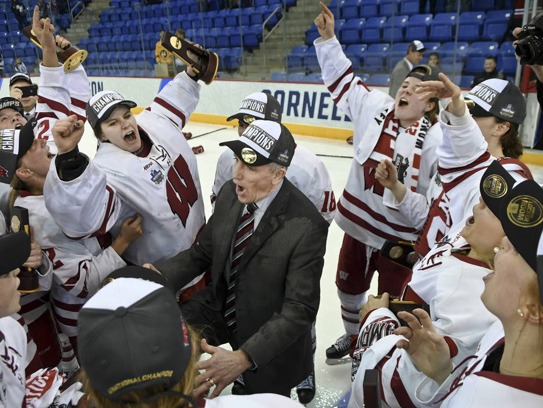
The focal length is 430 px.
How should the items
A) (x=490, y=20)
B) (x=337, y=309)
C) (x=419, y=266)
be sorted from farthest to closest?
(x=490, y=20) > (x=337, y=309) > (x=419, y=266)

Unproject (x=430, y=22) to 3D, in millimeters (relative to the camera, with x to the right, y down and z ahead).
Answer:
(2907, -3305, 7865)

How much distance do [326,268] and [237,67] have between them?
712 cm

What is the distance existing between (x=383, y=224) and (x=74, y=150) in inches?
66.9

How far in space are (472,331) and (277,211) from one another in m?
0.82

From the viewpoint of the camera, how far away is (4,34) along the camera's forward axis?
50.0 feet

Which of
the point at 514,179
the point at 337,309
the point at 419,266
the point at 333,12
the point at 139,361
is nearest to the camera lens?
the point at 139,361

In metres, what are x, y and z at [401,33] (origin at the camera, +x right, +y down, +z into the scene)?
(2.46, -3.22, 8.17)

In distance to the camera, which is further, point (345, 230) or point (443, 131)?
point (345, 230)

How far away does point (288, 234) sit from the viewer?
67.4 inches

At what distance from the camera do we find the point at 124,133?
7.03 ft

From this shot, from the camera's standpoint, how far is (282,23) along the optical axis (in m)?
9.78

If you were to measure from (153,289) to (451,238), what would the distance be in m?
1.12

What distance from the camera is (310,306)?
1657 millimetres

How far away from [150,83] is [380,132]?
32.4 ft

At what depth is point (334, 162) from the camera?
265 inches

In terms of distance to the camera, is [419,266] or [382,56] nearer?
[419,266]

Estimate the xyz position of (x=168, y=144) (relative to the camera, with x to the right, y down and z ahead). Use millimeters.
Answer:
(-568, -326, 2382)

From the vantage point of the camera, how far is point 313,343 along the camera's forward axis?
89.9 inches

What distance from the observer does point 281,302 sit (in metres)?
1.74

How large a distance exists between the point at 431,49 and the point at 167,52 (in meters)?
5.90

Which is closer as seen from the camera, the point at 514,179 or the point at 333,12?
the point at 514,179

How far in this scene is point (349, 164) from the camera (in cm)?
658
